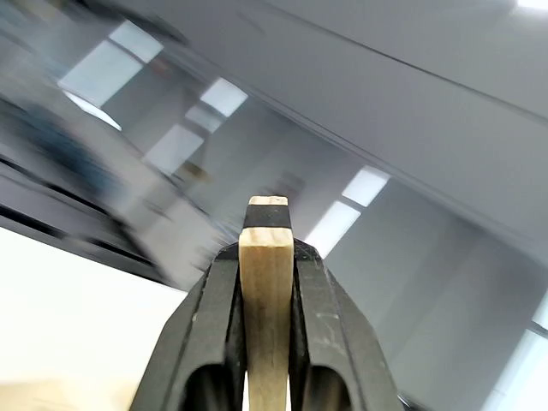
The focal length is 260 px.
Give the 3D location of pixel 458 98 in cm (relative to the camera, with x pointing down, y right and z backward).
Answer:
(-72.7, 105.9, -149.6)

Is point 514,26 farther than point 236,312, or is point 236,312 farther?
point 514,26

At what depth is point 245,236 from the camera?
0.216 feet

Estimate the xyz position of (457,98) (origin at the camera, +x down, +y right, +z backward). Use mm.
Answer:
(-726, 1060, -1503)

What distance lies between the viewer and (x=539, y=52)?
1.093 meters

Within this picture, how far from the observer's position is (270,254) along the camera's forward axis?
0.063 meters

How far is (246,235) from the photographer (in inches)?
2.60

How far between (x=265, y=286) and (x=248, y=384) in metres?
0.036

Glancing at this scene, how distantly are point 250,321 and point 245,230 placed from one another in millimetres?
24

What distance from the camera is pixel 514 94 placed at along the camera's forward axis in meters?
1.288

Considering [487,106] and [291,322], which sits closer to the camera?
[291,322]

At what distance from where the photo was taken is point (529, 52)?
112.1 centimetres

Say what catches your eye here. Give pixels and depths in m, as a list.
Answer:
- leg [266, 283]: 0.066 m

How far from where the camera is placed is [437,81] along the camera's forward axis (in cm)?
151.2

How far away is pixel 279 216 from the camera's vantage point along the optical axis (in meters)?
0.077

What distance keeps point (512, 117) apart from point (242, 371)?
1916 mm

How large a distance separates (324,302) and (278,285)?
12 millimetres

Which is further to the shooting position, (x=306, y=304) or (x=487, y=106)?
(x=487, y=106)
